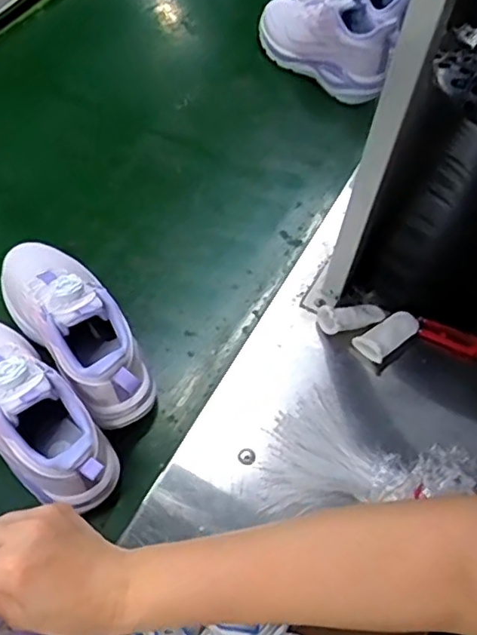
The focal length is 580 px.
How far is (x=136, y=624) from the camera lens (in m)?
0.337

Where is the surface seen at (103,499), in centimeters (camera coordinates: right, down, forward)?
(-11.4, 15.4, 47.3)

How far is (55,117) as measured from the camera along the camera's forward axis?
0.776 meters

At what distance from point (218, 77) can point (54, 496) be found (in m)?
0.664

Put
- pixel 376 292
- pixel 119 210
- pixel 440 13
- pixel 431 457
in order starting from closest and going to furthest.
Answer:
pixel 440 13, pixel 431 457, pixel 376 292, pixel 119 210

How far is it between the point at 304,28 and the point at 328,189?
0.265 m

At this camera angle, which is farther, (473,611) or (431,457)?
(431,457)

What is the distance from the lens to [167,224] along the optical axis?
2.215 feet

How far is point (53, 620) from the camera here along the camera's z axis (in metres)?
0.326

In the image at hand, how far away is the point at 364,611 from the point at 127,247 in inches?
17.67

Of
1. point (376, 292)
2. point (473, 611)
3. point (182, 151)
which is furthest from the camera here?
point (182, 151)

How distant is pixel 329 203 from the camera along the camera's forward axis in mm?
707

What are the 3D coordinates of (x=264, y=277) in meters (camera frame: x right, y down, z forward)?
(0.028, -0.044, 0.640)

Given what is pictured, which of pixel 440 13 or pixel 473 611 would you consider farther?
pixel 440 13

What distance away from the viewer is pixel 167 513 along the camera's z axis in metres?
0.460

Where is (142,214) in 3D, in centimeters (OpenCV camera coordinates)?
(-11.3, -12.0, 67.8)

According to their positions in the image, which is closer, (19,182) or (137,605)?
(137,605)

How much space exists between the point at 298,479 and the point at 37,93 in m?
0.634

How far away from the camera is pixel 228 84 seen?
0.874 meters

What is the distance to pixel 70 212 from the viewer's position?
674 millimetres

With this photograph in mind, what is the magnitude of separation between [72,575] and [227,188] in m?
0.516

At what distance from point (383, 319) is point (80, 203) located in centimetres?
37.0

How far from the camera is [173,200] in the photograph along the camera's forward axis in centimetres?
70.5
